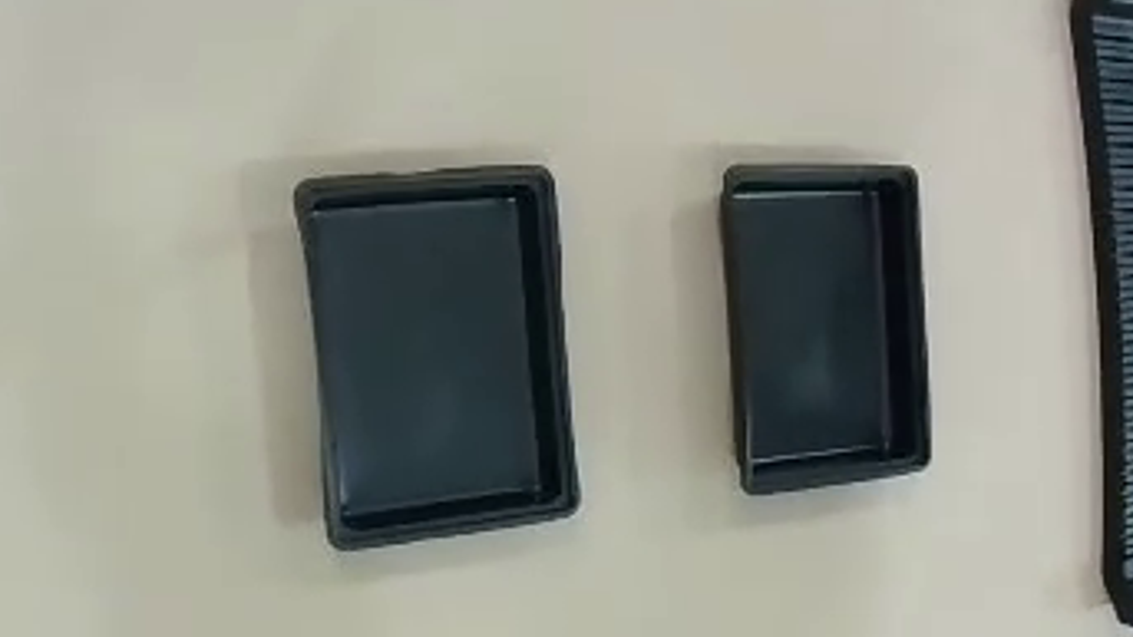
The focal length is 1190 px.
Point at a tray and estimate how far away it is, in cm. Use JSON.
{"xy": [437, 318], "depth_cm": 63.6}
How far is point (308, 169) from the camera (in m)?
0.606
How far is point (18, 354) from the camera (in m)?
0.579
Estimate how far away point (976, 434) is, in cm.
75.0
